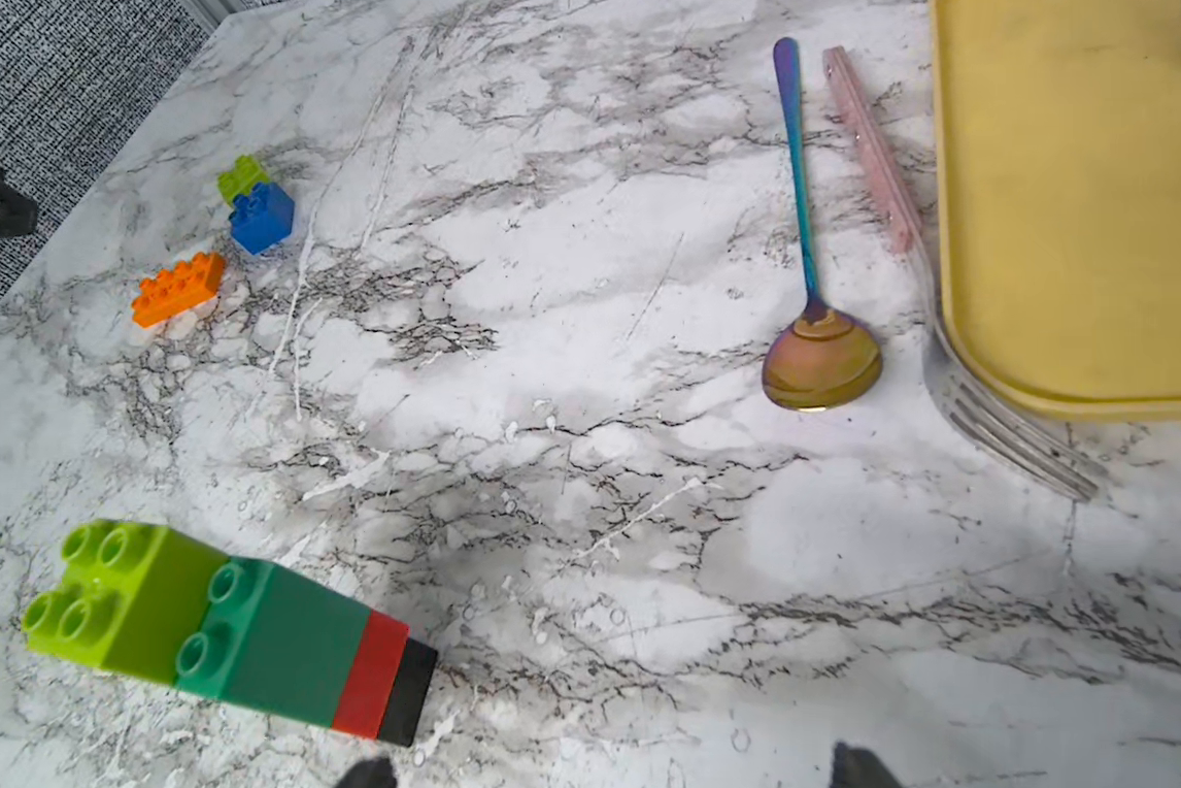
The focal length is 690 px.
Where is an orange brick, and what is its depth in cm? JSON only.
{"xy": [180, 288], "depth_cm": 45.9}
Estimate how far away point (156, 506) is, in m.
0.374
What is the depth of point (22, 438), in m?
0.472
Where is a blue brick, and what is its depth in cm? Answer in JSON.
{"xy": [263, 210], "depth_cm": 44.9}
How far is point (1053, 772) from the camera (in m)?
0.171
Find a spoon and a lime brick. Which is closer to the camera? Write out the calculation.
Spoon: pixel (827, 361), depth ≈ 22.9 cm
Lime brick: pixel (119, 615), depth ≈ 16.1 cm
Depths: 16.1 < 22.9
Answer: lime brick
